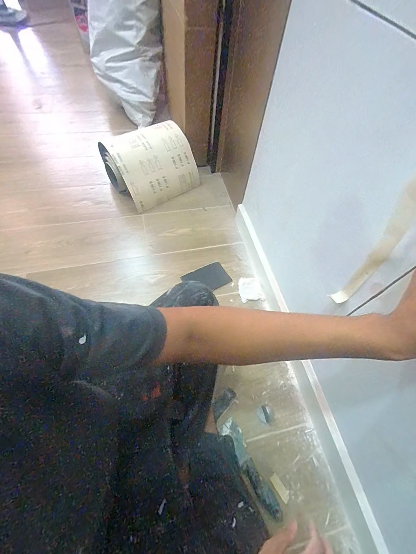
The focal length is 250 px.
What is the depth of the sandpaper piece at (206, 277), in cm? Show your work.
Edge pixels: (182, 282), (221, 265)
Real span ≈ 16.4 cm
Span in the image = √((221 − 182)² + (282 − 265)²) = 43 px
Depth = focal length × real span ÷ span in the image = 250 × 16.4 ÷ 43 = 95.3 cm
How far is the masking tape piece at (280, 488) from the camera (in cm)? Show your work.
Edge pixels: (271, 475), (288, 502)
Real span ≈ 8.2 cm
Span in the image = √((288 − 271)² + (502 − 475)²) = 32 px
Depth = focal length × real span ÷ span in the image = 250 × 8.2 ÷ 32 = 64.1 cm
